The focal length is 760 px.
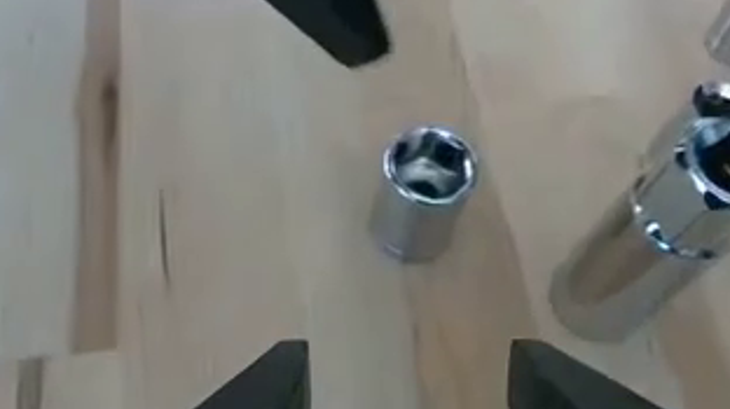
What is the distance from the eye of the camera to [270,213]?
0.580 feet

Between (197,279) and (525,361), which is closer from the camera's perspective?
(525,361)

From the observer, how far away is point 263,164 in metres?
0.184

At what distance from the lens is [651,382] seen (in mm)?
167

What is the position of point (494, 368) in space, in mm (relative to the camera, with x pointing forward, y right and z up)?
(164, 28, -36)

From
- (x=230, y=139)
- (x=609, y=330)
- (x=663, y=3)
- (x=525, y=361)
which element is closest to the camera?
(x=525, y=361)

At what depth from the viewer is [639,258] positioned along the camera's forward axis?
14.2 centimetres

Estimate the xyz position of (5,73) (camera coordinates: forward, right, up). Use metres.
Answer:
(0.188, -0.090, 0.033)

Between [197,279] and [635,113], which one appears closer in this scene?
[197,279]

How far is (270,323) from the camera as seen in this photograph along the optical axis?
16.2cm

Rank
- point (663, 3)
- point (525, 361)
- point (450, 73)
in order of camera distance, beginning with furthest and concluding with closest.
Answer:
point (663, 3), point (450, 73), point (525, 361)

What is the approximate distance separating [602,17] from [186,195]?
0.433 feet

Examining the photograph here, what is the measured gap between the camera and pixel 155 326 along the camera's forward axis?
0.159 metres

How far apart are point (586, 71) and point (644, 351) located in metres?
0.082

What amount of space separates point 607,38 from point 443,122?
0.200 ft

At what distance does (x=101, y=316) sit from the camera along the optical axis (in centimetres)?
15.9

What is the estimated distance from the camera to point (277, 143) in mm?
187

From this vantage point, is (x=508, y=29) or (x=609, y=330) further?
(x=508, y=29)

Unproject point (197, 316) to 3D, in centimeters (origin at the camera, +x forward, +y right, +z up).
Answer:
(16.1, -3.6, -2.4)

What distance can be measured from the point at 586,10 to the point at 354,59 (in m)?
0.132

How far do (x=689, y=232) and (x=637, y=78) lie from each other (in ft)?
0.309

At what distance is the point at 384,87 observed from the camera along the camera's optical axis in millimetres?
201

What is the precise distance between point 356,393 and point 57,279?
0.069m
